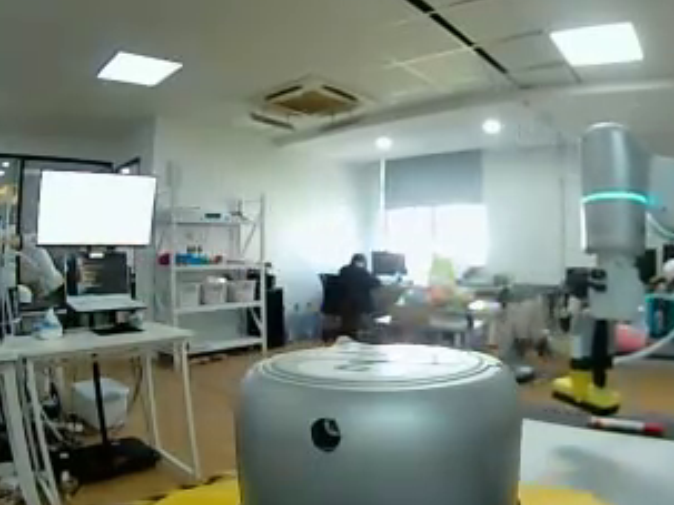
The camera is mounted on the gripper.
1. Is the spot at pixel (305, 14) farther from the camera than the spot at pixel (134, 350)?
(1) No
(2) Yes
2
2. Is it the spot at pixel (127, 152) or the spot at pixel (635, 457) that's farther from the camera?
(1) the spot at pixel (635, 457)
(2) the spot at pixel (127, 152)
2
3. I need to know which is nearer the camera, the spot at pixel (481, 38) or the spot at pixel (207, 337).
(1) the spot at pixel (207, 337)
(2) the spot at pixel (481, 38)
2
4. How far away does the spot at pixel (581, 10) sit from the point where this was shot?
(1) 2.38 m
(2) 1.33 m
1
